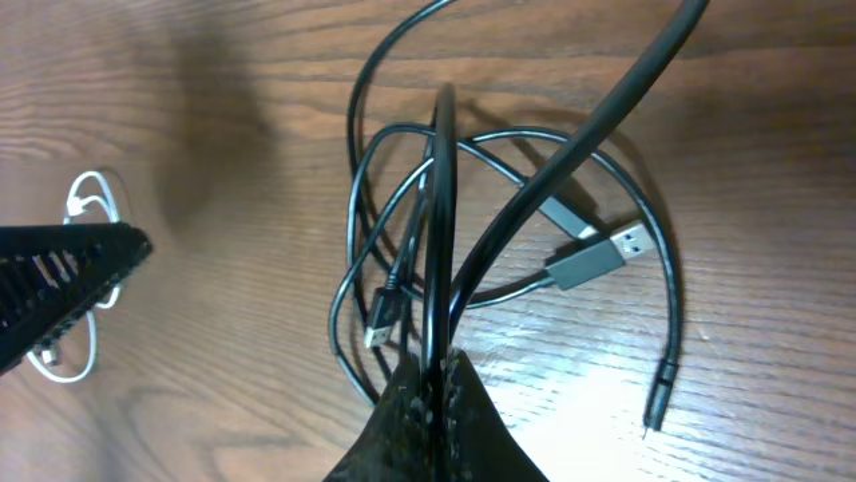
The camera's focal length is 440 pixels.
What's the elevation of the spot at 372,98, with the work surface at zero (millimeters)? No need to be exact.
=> It's 0 mm up.
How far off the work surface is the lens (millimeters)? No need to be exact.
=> It's 186 mm up.
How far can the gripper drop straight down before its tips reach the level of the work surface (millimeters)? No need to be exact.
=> I'd estimate 104 mm.
